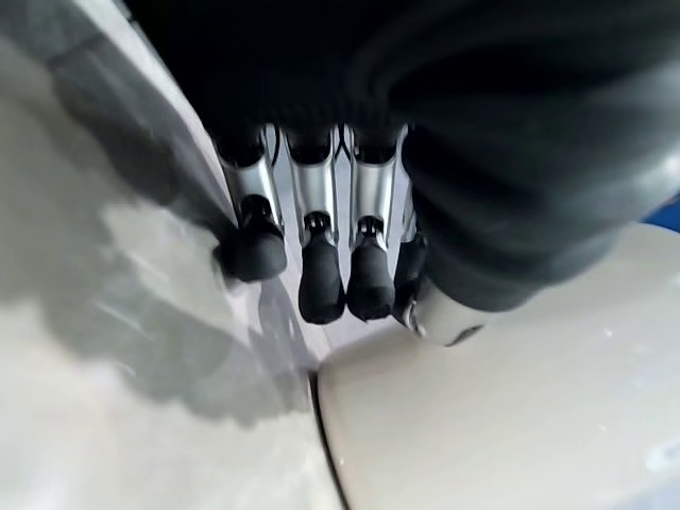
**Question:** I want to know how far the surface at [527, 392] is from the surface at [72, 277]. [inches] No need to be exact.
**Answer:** ~7 in

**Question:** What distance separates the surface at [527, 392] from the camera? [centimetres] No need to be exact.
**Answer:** ~17 cm

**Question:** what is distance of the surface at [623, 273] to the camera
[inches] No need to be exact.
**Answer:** ~6 in

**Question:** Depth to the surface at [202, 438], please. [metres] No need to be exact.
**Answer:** ~0.07 m

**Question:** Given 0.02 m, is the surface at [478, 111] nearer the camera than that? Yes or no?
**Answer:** no

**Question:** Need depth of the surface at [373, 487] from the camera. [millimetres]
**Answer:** ~148 mm

